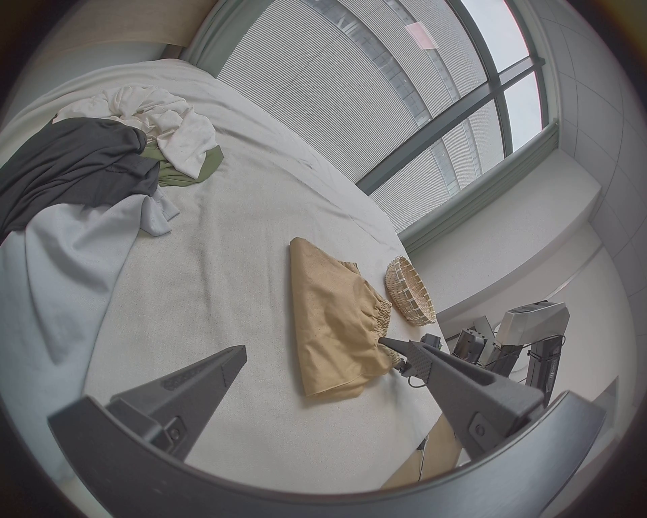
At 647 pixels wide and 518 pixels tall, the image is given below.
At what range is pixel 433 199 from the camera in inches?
60.19

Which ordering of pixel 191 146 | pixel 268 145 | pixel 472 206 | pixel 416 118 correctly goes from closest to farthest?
pixel 191 146 < pixel 268 145 < pixel 416 118 < pixel 472 206

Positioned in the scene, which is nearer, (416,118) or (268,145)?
(268,145)

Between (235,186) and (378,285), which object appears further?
(378,285)

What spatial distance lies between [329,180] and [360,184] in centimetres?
76.3

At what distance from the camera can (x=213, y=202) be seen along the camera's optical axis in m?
0.250

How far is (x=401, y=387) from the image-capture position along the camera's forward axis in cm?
33.1

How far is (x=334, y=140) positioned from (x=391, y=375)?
137.1 centimetres

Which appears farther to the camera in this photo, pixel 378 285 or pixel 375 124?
pixel 375 124

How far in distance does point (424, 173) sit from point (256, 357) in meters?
1.715

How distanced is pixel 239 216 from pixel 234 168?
0.143 metres

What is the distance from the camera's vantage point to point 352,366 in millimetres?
249

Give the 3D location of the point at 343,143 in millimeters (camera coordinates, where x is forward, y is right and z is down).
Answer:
(1139, 150, -858)

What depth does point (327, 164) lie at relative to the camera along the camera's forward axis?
39.20 inches

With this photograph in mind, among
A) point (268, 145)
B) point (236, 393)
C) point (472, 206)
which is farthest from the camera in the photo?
point (472, 206)

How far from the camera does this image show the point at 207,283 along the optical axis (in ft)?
0.615

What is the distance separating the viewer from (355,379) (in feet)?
0.783

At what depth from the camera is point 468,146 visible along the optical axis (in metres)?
1.085

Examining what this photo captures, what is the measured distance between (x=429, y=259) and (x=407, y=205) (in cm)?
73.4

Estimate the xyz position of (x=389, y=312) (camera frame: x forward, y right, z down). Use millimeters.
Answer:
(372, 152, 120)

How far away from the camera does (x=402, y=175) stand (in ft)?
4.288

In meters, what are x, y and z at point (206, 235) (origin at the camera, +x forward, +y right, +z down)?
(0.215, -0.163, -0.033)

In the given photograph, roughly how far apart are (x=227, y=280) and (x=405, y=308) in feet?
1.594
